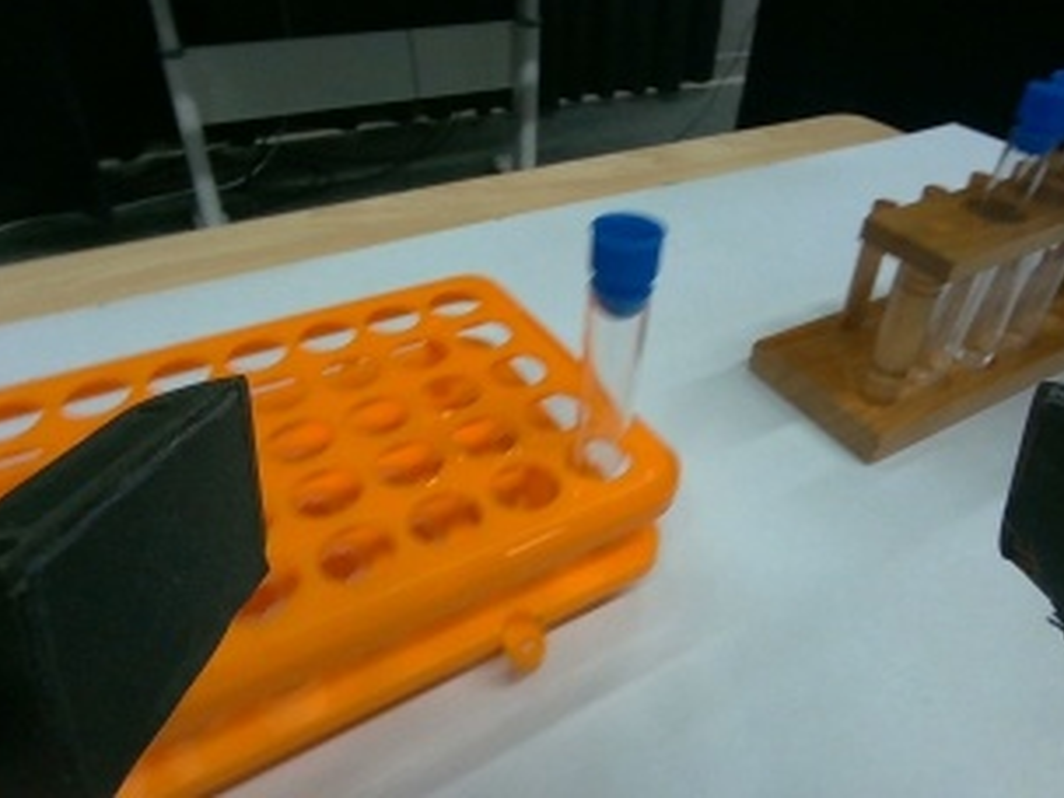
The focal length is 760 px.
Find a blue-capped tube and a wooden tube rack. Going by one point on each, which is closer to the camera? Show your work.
Blue-capped tube: at (628, 232), depth ≈ 16.5 cm
Wooden tube rack: at (845, 362), depth ≈ 30.6 cm
Compare the depths: 16.5 < 30.6
Closer to the camera: blue-capped tube
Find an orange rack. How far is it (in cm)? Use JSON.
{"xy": [449, 540], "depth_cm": 18.4}
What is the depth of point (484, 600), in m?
0.186
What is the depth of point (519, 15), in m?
1.700
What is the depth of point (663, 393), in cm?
30.8
